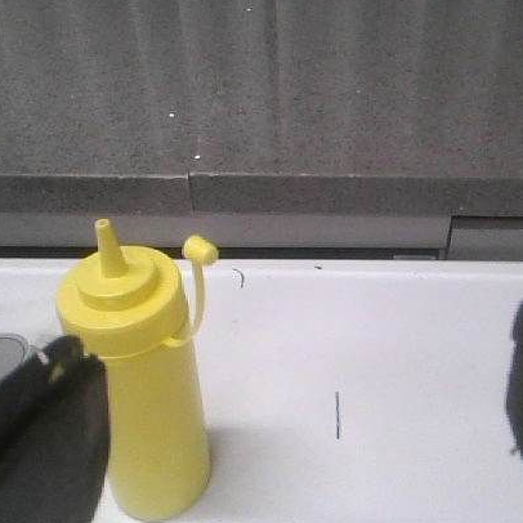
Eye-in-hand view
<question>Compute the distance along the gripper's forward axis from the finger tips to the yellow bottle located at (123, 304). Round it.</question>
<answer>~6 inches</answer>
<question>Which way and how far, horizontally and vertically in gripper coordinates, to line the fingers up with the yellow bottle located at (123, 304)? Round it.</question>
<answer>left 3 inches; down 3 inches</answer>
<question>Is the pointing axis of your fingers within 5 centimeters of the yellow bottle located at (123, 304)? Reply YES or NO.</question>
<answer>NO</answer>
